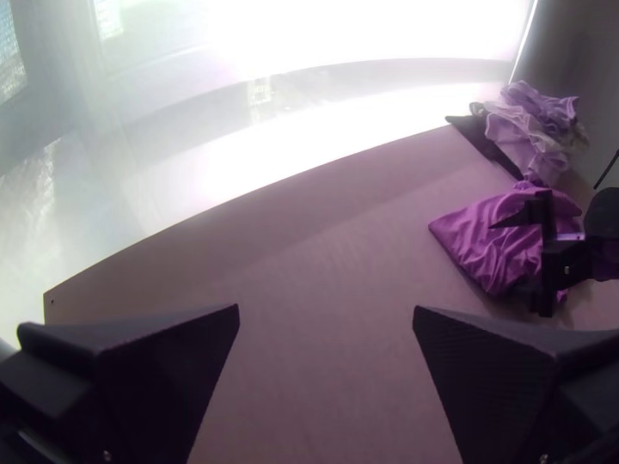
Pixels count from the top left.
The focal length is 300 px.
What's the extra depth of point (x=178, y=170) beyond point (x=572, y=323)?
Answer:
18.0 cm
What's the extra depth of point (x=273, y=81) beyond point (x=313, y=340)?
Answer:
15.8 cm
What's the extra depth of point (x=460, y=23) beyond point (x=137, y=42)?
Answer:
25.8 cm
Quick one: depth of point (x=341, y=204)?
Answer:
45.0 cm
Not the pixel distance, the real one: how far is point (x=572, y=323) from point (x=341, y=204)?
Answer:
43.0 cm
